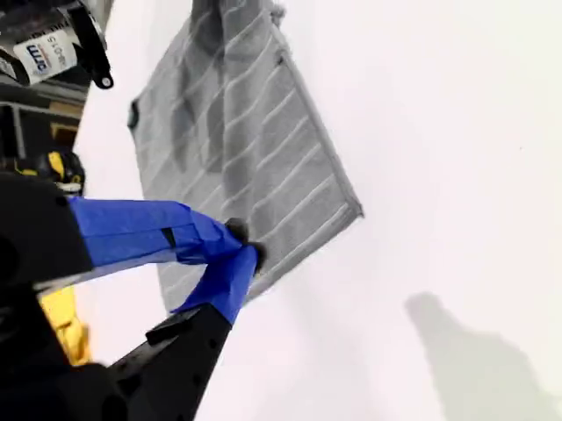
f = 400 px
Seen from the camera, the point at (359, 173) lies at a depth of 253 mm.
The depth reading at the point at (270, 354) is 325 mm.
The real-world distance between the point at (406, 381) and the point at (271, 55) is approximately 250 mm.
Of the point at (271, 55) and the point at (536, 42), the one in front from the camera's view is the point at (536, 42).
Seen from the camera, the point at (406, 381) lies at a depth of 229 mm.
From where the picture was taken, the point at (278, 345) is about 317 mm away.
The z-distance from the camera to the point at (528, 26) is 178 mm.
